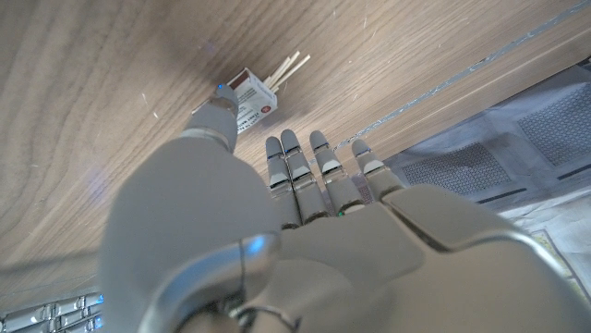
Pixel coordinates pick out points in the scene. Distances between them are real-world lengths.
How far does pixel 501,111 sit from pixel 512,199? Roughly is fine.
=> 0.18 m.
Distance of pixel 387,33 from the lens? Roughly is fine.
=> 0.15 m.
Could you figure out which of pixel 512,199 and pixel 54,221 is farther away?
=> Pixel 512,199.
Who's farther from the camera here, pixel 501,111 or pixel 338,110?
=> Pixel 501,111.
